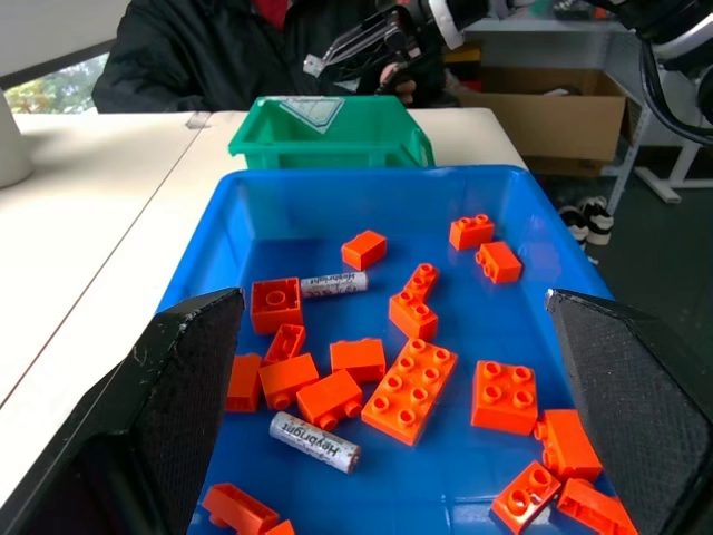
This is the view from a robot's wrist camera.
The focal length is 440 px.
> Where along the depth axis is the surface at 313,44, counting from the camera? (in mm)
About 822 mm.
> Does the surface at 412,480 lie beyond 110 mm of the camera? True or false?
True.
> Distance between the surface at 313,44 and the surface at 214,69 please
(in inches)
About 7.5 in.
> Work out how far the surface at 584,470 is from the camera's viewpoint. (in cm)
About 19.5 cm.
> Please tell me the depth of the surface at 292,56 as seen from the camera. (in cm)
About 83.2 cm.
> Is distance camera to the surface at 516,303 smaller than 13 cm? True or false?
False.
